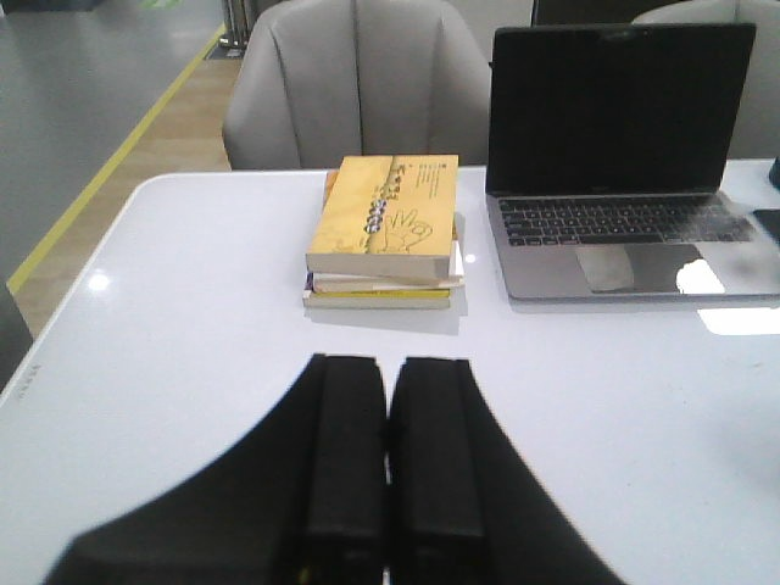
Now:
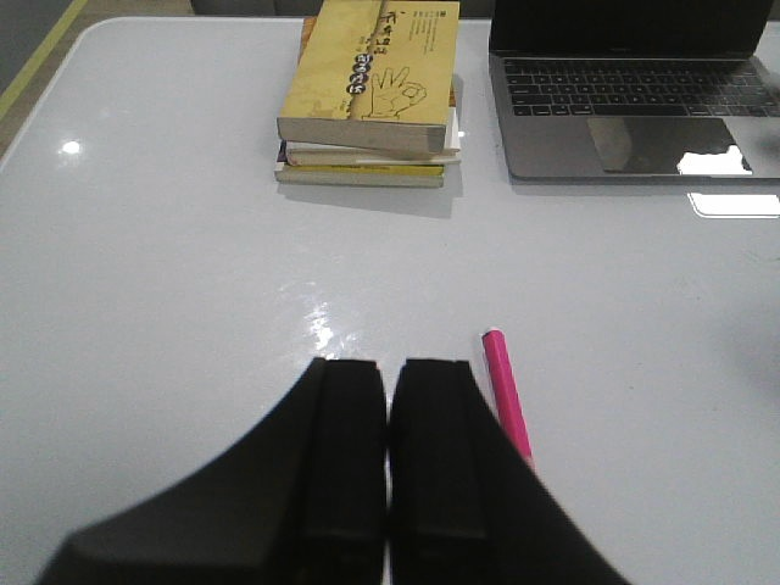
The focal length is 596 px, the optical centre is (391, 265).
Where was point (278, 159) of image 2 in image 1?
[305, 287]
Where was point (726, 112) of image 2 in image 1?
[698, 239]
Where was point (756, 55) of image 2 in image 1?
[721, 189]
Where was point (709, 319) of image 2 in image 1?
[697, 422]
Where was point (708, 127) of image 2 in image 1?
[682, 252]
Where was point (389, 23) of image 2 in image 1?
[399, 174]
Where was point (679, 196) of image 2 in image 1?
[663, 312]
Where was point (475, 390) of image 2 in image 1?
on the gripper
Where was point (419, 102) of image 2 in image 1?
[426, 238]
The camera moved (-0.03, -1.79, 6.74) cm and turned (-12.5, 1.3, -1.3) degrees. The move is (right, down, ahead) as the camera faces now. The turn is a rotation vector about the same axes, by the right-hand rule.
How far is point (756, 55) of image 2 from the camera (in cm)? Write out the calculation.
Match in image 1: (721, 189)
Lens distortion: small
With the camera's turn undone = (721, 189) rotated by (12.5, -1.3, 1.3) degrees = (723, 61)
Disparity in x = 723 − 756 = -33 px
Pixels from centre = 723 − 391 = 332 px
Depth = (focal length × move right − pixels from centre × move ahead) / disparity = (596 × (-0.03) − 332 × 6.74) / (-33) = (-17.88 − 2237.68) / (-33) = -2255.56 / (-33) = 68.4 cm
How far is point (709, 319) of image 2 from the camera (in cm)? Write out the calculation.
Match in image 1: (697, 422)
Lens distortion: small
With the camera's turn undone = (697, 422) rotated by (12.5, -1.3, 1.3) degrees = (668, 294)
Disparity in x = 668 − 709 = -41 px
Pixels from centre = 668 − 391 = 277 px
Depth = (focal length × move right − pixels from centre × move ahead) / disparity = (596 × (-0.03) − 277 × 6.74) / (-41) = (-17.88 − 1866.98) / (-41) = -1884.86 / (-41) = 46.0 cm
